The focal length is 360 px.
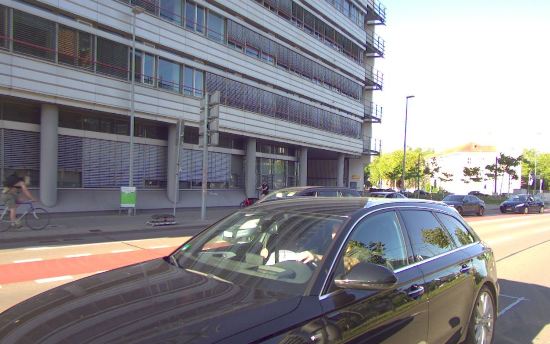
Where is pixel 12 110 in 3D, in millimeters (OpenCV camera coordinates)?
(-10141, -2274, 13609)

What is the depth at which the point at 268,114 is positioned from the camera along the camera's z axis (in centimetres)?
2351

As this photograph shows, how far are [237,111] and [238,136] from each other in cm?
226

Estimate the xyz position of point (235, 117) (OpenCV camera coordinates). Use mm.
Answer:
(-2328, -3041, 21185)

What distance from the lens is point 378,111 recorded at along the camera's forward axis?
123 ft

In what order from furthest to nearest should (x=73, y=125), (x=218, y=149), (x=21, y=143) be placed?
(x=218, y=149) > (x=73, y=125) > (x=21, y=143)

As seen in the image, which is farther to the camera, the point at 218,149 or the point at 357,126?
the point at 357,126

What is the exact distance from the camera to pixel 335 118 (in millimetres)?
30438

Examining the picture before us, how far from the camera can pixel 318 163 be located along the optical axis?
129 ft

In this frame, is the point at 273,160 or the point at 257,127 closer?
the point at 257,127

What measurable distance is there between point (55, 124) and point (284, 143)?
1607 centimetres

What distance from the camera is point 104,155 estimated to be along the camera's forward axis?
53.4ft

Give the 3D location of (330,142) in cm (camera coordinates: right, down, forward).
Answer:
(441, -223, 2971)

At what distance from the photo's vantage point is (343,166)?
32628 mm

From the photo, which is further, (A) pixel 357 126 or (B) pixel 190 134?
(A) pixel 357 126

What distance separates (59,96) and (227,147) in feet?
33.1

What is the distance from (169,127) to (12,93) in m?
7.19

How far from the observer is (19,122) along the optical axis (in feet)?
44.6

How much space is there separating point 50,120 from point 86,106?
1.46m

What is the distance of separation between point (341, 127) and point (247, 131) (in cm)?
1172

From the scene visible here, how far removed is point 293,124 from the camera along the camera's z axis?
2582 centimetres

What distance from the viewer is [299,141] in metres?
26.6

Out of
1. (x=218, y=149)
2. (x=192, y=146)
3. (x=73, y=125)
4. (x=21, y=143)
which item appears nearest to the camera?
(x=21, y=143)
